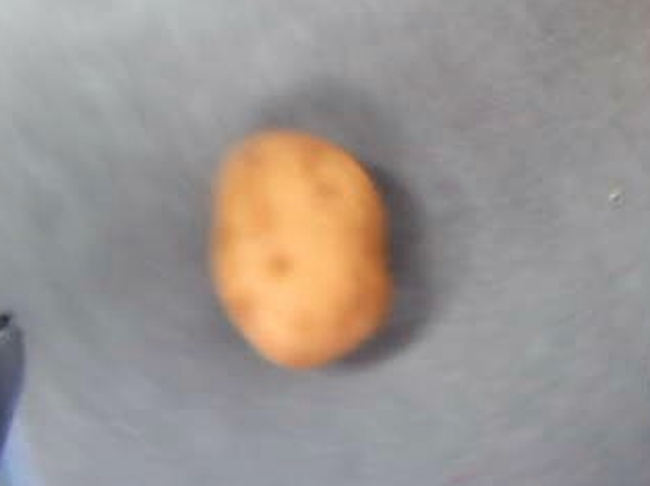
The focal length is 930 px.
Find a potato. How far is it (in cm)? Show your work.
Pixel: (299, 243)
Endpoints: (292, 131), (308, 367)
Size in pixels = √((308 − 292)² + (367 − 131)²) = 237 px
Real size ≈ 8.4 cm
Distance = focal length × real size / size in pixels = 930 × 8.4 / 237 = 33.0 cm
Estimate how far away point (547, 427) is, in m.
0.325
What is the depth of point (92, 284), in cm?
38.1
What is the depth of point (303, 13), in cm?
41.2
